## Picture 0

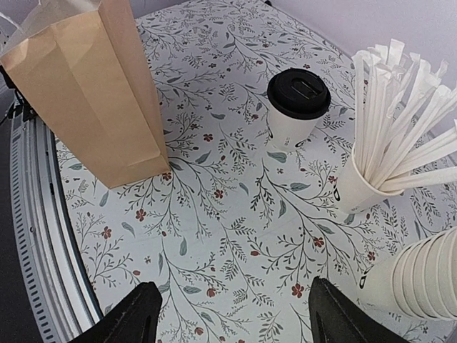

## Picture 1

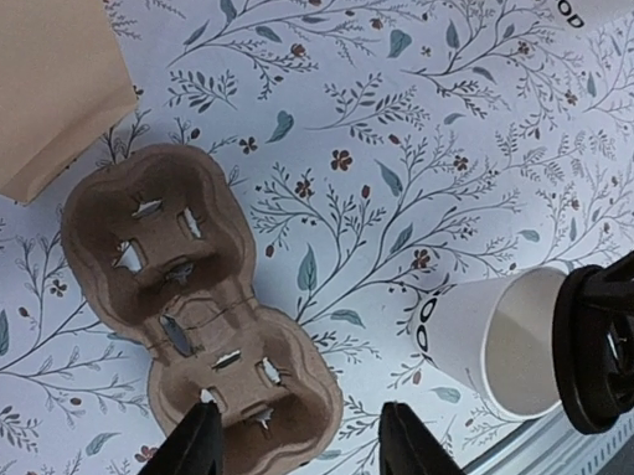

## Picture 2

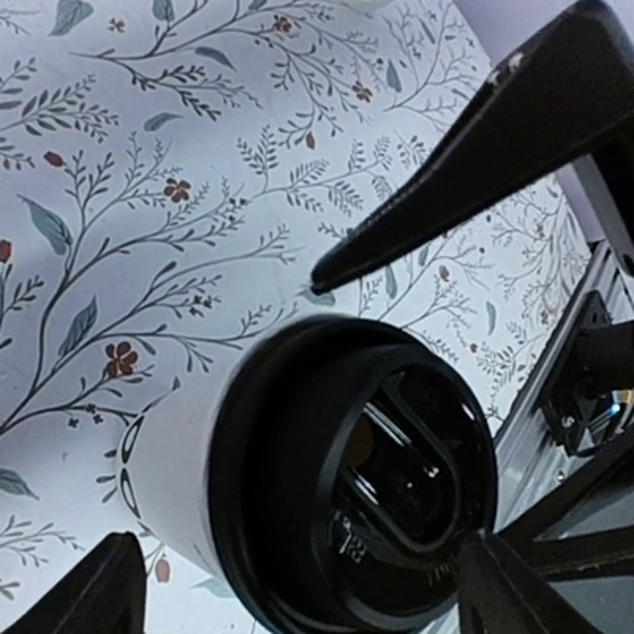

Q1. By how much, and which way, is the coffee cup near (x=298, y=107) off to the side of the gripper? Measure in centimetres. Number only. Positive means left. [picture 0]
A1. -8.5

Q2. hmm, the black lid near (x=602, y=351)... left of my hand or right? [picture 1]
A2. right

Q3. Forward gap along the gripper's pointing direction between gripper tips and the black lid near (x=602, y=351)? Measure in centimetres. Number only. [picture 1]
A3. 4.3

